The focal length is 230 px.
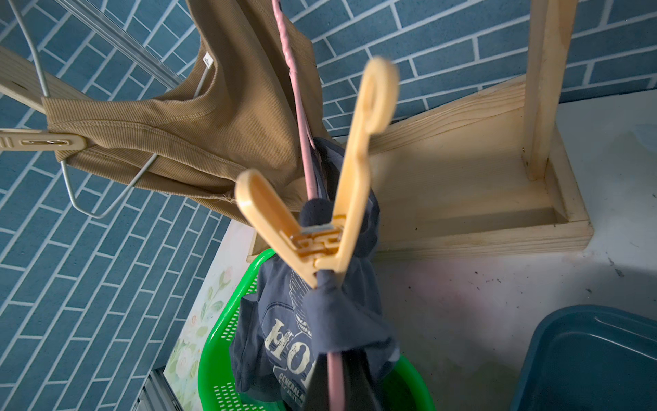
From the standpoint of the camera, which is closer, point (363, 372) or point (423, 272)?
point (363, 372)

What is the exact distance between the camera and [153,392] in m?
0.640

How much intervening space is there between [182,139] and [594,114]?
54.0 cm

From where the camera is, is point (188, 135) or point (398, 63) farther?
point (398, 63)

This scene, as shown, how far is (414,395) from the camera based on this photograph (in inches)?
9.00

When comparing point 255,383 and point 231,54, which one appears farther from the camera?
point 255,383

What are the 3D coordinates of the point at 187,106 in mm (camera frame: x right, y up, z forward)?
(-157, 108, 251)

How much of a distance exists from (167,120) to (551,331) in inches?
18.05

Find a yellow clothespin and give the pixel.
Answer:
(319, 245)

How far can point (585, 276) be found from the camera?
26.0cm

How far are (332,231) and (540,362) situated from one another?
1.014 feet

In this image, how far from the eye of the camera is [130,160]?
0.847 feet

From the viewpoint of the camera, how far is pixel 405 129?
0.434m

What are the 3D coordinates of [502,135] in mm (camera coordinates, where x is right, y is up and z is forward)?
(272, 116, 368)

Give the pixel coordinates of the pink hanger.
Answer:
[304, 142]

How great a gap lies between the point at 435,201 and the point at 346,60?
0.285 m

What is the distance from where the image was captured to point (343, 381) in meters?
0.066

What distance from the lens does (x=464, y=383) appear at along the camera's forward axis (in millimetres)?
282

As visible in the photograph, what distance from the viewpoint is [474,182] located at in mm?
364
